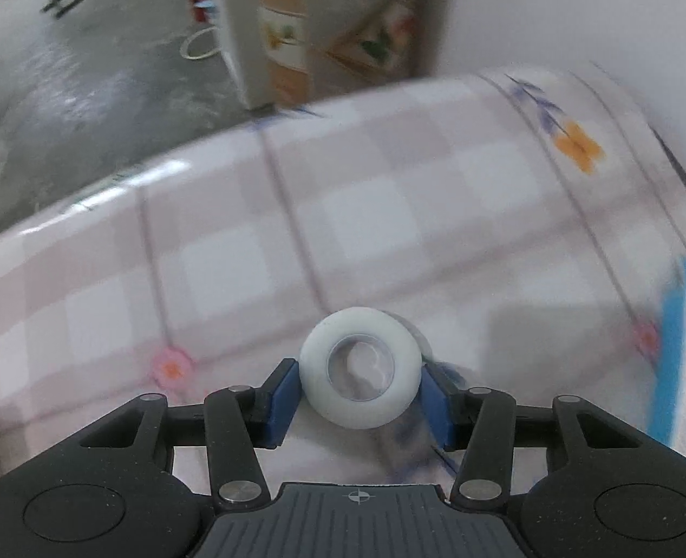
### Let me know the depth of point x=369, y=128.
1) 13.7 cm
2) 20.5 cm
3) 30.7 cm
2

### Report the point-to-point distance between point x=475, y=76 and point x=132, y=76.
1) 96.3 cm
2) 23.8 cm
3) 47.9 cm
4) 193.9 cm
1

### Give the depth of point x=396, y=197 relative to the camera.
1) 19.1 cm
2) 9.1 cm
1

